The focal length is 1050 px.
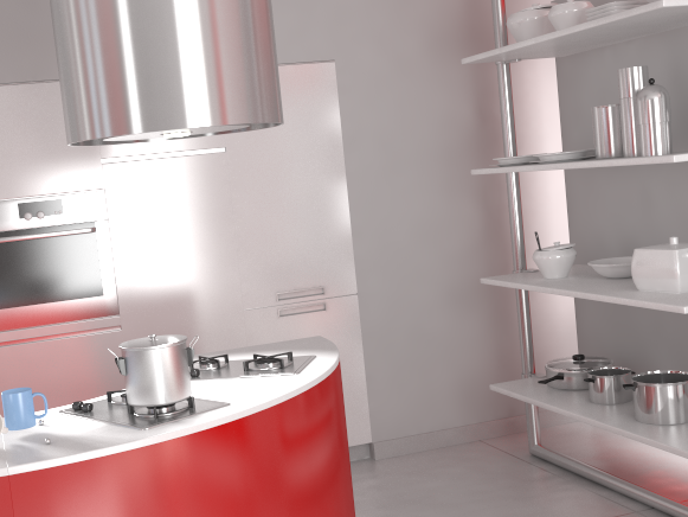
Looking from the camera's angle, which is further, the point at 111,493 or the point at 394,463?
the point at 394,463

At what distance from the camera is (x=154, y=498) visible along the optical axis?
2640mm

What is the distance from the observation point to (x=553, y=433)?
18.3ft

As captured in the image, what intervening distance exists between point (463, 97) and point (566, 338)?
1.42 m

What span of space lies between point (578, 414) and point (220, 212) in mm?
1925

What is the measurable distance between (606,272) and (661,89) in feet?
3.08

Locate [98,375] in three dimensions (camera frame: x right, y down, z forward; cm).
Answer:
(-115, 55, 489)

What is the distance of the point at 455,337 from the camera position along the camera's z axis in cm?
552

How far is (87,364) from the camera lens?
488cm

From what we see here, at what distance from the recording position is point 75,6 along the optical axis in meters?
2.85

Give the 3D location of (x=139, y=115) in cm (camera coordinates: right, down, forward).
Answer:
(-55, -38, 281)

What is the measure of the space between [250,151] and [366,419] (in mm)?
1484

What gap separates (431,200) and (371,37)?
0.88 metres

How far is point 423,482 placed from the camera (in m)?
4.95

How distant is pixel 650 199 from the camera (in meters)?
4.63

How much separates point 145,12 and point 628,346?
302 cm

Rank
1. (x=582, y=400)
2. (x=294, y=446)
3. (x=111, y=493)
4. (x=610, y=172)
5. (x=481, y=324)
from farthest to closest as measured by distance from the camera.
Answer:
(x=481, y=324) → (x=610, y=172) → (x=582, y=400) → (x=294, y=446) → (x=111, y=493)

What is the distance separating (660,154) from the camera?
3757mm

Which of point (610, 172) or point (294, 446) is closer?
point (294, 446)

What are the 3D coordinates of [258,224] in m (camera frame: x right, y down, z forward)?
(-0.42, -0.16, 5.13)

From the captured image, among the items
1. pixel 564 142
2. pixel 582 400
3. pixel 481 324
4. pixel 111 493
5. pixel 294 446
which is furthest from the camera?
pixel 481 324

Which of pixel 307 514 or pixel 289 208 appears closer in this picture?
pixel 307 514

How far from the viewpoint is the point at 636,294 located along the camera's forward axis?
13.0 ft
